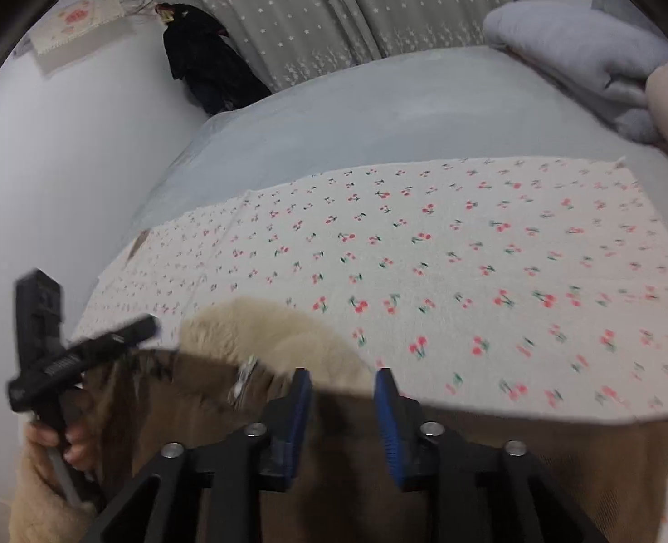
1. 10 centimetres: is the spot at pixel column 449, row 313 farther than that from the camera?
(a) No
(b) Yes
b
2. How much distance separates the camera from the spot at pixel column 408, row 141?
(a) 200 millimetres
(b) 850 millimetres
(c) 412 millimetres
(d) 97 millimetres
c
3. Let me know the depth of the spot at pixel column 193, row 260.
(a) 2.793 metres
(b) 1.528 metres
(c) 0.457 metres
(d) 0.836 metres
c
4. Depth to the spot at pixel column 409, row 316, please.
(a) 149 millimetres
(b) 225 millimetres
b
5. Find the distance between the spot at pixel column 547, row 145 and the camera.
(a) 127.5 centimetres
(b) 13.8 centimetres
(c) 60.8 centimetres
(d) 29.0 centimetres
d
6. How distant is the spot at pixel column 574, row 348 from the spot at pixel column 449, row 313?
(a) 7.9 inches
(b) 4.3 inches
b
